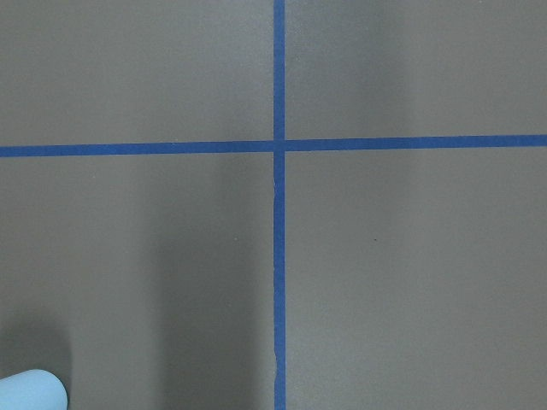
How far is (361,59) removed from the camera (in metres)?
0.345

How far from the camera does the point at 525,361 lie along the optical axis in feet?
1.084

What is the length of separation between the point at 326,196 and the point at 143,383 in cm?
23.5

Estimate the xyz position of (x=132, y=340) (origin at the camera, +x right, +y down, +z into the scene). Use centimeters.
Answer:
(-12.8, 12.3, 35.5)

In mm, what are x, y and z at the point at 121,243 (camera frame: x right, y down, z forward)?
(-138, 36, 357)

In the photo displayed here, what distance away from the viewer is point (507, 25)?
33.6 cm

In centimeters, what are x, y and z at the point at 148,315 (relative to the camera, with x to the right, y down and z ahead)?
(-11.3, 10.1, 35.4)

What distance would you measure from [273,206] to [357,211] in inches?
2.88

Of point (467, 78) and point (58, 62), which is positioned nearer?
point (467, 78)

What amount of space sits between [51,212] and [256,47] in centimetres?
24.0

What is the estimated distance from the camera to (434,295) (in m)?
0.337

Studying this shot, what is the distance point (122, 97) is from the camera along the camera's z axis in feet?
1.181

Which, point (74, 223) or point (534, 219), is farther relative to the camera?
point (74, 223)

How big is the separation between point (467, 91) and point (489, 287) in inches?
6.62

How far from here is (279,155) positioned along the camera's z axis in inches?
13.71

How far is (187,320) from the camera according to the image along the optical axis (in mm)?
352

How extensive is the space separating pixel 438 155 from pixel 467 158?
2.4cm

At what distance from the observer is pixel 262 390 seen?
346mm

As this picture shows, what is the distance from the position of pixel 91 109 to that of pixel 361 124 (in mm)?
244

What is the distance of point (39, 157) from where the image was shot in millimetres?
365

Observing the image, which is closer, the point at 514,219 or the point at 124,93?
the point at 514,219
